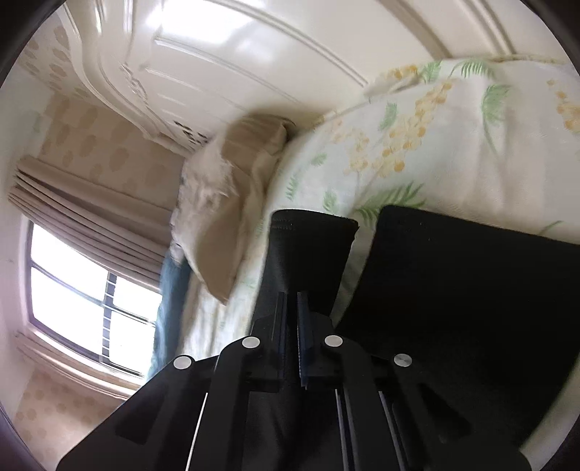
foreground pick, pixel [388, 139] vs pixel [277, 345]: Pixel [277, 345]
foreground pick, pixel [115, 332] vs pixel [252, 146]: Pixel [252, 146]
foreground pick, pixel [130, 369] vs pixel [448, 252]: Pixel [448, 252]
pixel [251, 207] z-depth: 373 mm
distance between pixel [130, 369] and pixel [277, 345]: 2626 mm
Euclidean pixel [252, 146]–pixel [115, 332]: 2182 mm
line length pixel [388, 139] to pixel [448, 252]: 117 mm
